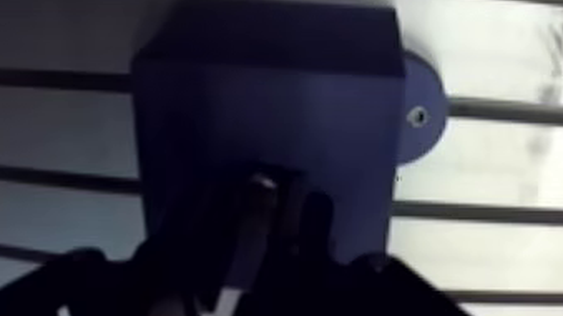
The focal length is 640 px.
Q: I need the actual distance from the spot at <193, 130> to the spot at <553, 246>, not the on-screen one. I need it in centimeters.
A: They're about 18.1 cm apart.
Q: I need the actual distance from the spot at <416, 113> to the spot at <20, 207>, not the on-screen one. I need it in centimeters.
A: They're about 19.4 cm apart.
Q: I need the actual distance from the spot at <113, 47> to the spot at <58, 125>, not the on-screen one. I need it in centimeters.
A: They're about 4.8 cm apart.
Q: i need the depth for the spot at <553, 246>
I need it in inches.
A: The spot at <553, 246> sits about 10.6 in away.
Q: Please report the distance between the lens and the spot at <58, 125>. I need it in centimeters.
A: Approximately 26.6 cm.
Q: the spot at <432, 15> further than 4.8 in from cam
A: Yes.
